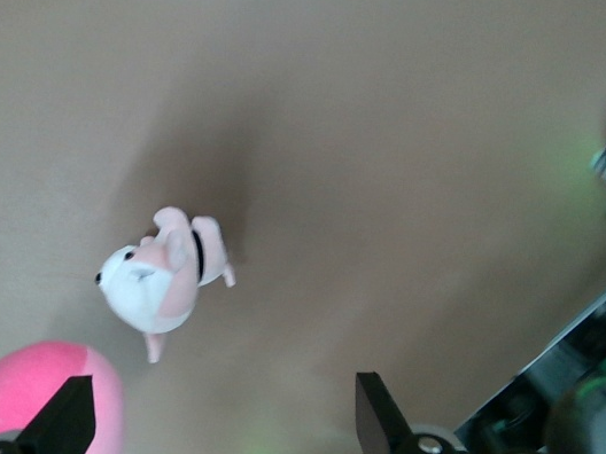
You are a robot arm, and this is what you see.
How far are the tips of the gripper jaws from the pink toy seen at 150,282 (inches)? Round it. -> 13 inches.
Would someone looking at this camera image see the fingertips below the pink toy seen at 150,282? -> Yes.
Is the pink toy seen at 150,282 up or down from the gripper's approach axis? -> Down.
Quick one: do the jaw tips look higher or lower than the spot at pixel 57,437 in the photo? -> Higher.
